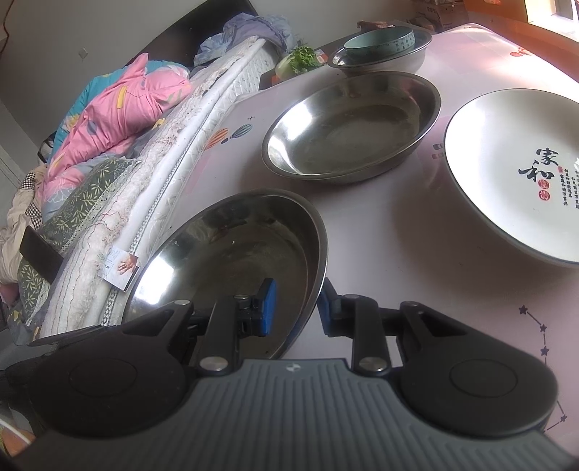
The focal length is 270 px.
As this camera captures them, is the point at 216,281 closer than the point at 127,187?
Yes

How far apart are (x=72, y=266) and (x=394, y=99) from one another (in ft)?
1.594

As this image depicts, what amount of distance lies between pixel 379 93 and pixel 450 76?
0.114 meters

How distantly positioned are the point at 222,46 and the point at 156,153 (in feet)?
3.408

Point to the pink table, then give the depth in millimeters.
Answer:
(397, 232), 186 millimeters

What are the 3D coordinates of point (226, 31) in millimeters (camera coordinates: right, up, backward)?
(-399, 1153, -1308)

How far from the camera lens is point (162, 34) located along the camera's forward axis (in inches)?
57.18

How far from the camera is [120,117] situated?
68.4cm

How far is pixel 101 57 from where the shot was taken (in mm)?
1547

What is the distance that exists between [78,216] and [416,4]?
2.017 m

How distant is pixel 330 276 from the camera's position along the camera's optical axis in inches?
7.52

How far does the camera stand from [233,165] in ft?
1.226

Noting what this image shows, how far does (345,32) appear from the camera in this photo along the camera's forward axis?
1479mm

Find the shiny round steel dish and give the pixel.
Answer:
(232, 261)

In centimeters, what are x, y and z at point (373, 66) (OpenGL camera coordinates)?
(10.4, 20.0, -29.8)

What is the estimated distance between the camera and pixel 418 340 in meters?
0.063

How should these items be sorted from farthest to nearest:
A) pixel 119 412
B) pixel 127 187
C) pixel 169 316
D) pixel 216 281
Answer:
pixel 127 187 → pixel 216 281 → pixel 169 316 → pixel 119 412

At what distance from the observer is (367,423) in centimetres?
3.8

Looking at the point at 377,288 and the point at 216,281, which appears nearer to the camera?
the point at 377,288
